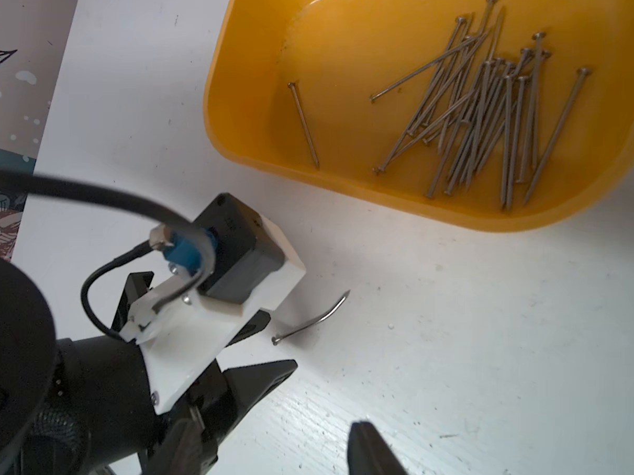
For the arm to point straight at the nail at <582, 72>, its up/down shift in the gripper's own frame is 3.0 inches up.
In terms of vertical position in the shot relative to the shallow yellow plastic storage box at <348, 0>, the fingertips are further down.
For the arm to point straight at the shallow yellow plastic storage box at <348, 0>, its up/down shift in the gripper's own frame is 4.7 inches up.
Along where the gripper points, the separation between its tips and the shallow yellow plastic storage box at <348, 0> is 10.3 inches.
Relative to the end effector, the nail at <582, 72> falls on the right.
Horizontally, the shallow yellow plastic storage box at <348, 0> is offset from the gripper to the right.
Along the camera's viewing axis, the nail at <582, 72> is 7.7 inches out.
